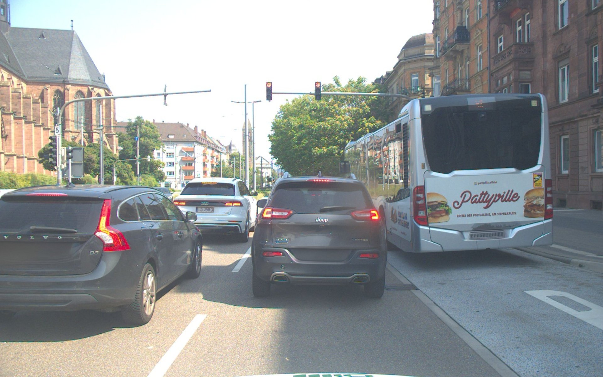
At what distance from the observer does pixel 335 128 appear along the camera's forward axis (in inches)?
2513

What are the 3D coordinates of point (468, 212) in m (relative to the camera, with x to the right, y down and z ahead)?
(2.81, 0.45, 8.78)

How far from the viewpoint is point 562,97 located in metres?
26.4

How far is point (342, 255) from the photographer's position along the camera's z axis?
20.8ft

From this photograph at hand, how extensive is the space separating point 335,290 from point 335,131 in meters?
58.2

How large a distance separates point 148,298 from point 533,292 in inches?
197

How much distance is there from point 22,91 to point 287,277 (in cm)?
8522

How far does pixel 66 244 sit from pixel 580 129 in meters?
24.9

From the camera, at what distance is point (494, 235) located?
29.0ft

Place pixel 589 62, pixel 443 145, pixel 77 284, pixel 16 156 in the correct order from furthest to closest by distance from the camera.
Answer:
1. pixel 16 156
2. pixel 589 62
3. pixel 443 145
4. pixel 77 284

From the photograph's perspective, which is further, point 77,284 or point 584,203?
point 584,203

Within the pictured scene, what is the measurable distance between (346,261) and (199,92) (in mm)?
18531

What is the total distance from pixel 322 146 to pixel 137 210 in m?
61.0

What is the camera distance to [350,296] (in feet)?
22.3

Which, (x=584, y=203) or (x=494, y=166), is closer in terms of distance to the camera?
(x=494, y=166)

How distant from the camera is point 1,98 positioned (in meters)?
72.6

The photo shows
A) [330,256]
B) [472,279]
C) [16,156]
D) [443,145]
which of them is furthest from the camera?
[16,156]

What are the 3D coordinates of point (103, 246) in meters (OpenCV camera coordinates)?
(-1.97, 0.56, 4.93)

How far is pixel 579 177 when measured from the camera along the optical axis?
24330 mm

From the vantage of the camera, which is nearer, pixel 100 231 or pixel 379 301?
pixel 100 231

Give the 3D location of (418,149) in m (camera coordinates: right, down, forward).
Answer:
(1.95, -0.60, 8.83)

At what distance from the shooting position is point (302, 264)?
6279mm

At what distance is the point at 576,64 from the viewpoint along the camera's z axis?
24.6 meters
